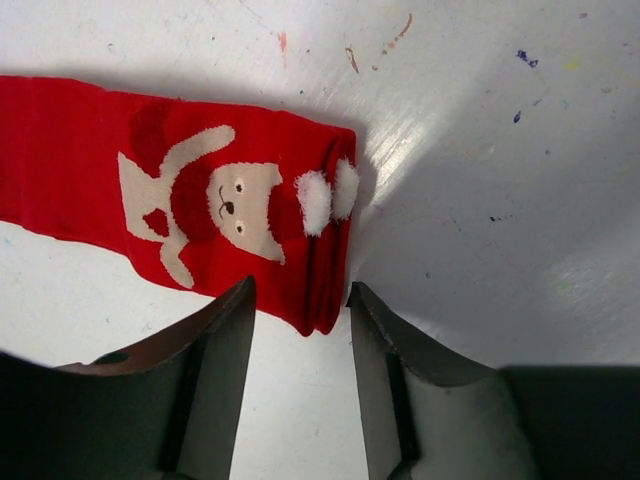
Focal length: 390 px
Compute the depth of the spot at (256, 377) in camera coordinates.
=> 19.2 centimetres
How much is the distance from the spot at (600, 114) to the spot at (256, 377)?
=> 17.1 centimetres
Which one is closer up, the spot at (293, 46) or the spot at (500, 79)?
=> the spot at (500, 79)
What's the depth to the spot at (619, 55)?
=> 10.1 centimetres
Need the closer of the spot at (46, 104) and the spot at (600, 114) to the camera.
=> the spot at (600, 114)
